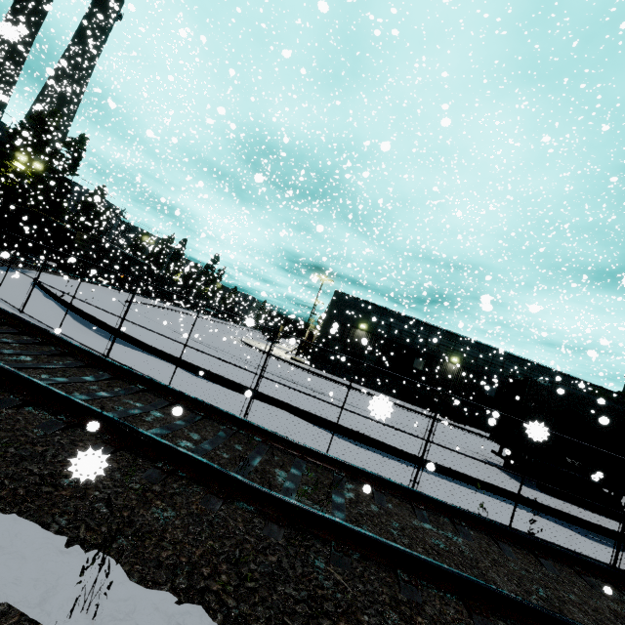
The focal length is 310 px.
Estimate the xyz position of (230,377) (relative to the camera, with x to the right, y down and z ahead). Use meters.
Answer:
(-2.69, 2.14, 10.30)

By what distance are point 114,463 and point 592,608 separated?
6172mm

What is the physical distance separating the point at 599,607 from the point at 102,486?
20.7ft

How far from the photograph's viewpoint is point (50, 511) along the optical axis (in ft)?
8.44

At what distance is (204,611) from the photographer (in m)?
2.22

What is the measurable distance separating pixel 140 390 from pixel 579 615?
7.08m

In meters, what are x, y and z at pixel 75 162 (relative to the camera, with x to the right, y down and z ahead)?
(-29.89, -18.92, 39.44)

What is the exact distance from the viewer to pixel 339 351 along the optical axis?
30547 millimetres

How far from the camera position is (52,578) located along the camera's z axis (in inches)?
81.4

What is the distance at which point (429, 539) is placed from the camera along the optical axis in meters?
4.28

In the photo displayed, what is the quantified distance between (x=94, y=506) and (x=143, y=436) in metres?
1.02

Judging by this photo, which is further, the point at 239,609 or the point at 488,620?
the point at 488,620

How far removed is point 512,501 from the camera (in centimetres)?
986

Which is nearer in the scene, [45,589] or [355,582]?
[45,589]

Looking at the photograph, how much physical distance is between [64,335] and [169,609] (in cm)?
840

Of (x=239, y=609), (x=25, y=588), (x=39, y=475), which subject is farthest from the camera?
(x=39, y=475)

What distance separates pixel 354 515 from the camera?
165 inches

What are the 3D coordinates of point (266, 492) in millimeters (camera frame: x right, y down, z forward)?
(-513, 1993, 3457)

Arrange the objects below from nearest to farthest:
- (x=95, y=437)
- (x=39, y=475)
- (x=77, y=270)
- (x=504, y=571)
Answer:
(x=39, y=475) → (x=95, y=437) → (x=504, y=571) → (x=77, y=270)

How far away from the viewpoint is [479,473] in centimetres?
984

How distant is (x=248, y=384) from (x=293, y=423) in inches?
105

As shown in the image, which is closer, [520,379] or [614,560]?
[614,560]

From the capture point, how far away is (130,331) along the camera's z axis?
12.0 m
